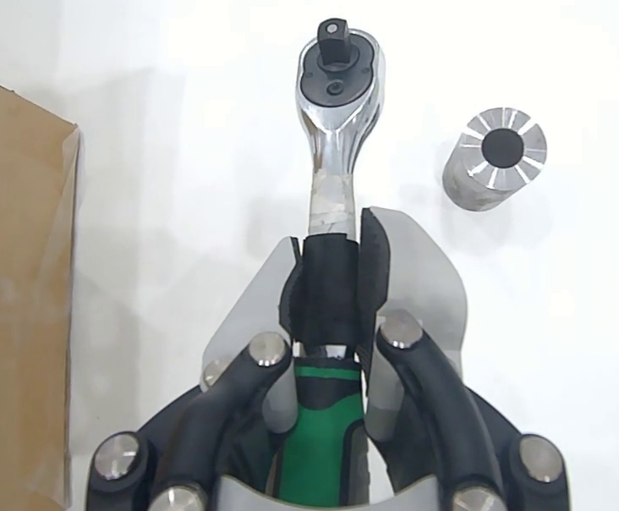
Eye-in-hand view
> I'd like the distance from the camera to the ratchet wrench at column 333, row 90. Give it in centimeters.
Roughly 13 cm
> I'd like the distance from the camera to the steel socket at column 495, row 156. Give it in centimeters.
Roughly 17 cm
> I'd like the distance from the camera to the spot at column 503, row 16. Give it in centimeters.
Roughly 22 cm
